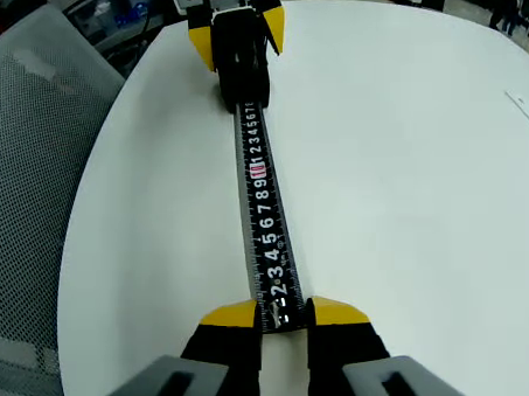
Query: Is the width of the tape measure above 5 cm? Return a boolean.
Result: false
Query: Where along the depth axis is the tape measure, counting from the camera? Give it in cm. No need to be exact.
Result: 13
